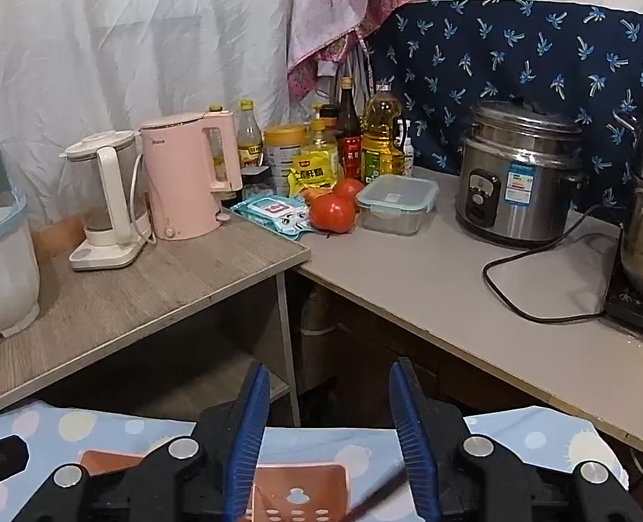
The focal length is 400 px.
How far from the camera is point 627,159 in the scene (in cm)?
70.4

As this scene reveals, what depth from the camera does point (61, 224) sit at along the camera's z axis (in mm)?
709

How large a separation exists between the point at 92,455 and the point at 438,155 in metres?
1.160

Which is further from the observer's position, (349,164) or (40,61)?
(349,164)

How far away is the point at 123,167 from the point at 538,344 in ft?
2.330

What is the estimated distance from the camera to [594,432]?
32.9cm

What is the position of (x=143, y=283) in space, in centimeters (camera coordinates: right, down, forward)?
(-29.0, 3.5, 60.1)

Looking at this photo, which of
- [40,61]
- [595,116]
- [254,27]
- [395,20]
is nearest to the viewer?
[40,61]

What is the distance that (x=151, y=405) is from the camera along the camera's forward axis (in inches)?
31.22

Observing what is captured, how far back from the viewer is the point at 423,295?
1.966ft

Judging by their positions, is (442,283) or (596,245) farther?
(596,245)

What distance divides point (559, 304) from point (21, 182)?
1.017 meters

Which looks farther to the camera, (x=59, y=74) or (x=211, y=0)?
(x=211, y=0)

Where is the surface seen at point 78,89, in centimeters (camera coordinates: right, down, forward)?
(-48.1, -34.3, 62.6)

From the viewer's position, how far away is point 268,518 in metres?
0.257

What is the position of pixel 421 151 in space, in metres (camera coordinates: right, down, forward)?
(0.311, -0.345, 1.192)

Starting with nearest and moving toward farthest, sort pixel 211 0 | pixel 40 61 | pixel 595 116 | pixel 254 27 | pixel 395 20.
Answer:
pixel 40 61 → pixel 595 116 → pixel 211 0 → pixel 254 27 → pixel 395 20

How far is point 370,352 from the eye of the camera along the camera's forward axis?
2.725 feet

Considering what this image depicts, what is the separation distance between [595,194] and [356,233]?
2.053ft

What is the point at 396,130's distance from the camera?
0.945m

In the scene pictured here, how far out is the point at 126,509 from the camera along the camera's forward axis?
6.1 centimetres

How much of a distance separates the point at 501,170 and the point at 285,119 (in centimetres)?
60.7

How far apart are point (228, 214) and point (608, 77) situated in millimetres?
905
